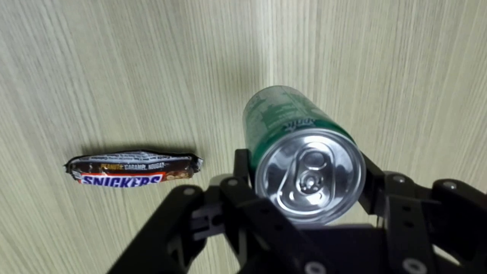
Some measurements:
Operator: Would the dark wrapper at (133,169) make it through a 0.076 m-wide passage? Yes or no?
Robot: Yes.
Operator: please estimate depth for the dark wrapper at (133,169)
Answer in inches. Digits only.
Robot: 11
